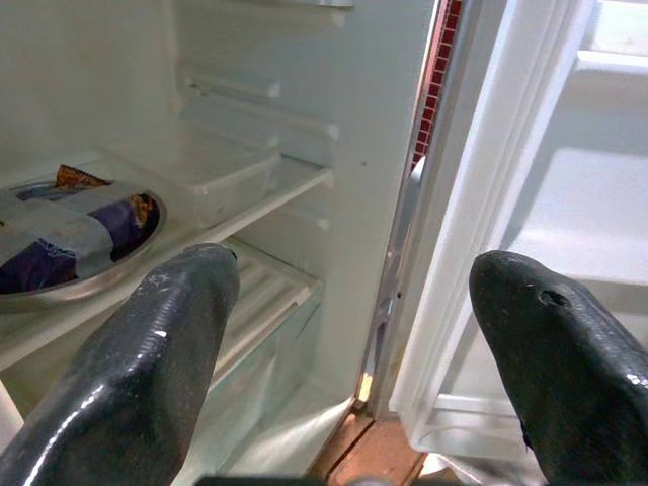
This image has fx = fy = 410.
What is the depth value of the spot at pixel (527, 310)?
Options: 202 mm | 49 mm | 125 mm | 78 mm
78 mm
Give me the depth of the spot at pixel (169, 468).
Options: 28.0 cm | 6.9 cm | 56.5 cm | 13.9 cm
6.9 cm
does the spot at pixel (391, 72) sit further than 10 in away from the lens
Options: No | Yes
Yes
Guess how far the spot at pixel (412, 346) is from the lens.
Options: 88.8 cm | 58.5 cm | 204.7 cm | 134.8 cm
58.5 cm
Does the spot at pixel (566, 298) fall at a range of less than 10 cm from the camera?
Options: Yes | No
Yes
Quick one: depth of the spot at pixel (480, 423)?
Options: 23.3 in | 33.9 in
23.3 in
